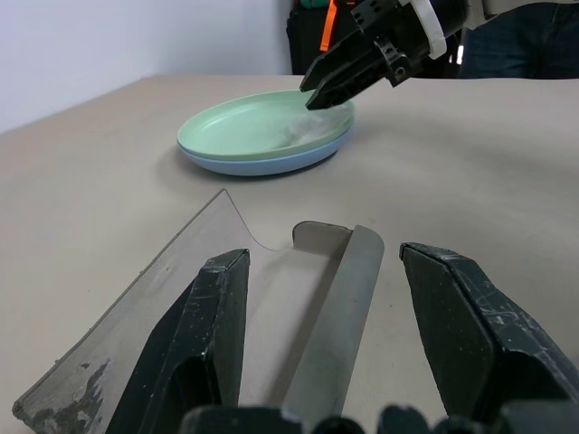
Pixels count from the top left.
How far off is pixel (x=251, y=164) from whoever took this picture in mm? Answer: 317 mm or so.
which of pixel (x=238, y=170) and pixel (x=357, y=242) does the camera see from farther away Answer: The farther one is pixel (x=238, y=170).
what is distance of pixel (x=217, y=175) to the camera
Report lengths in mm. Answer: It's about 368 mm away.
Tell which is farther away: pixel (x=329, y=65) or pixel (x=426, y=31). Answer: I think pixel (x=329, y=65).
